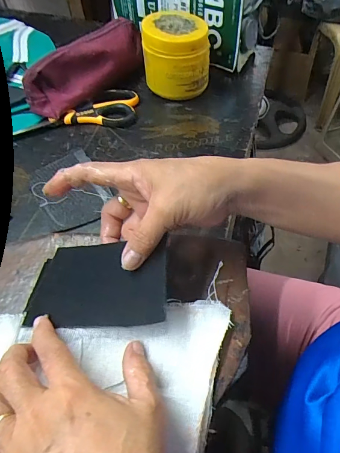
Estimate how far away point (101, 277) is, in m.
0.279
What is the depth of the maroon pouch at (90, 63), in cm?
50.9
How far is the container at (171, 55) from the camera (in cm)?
51.6
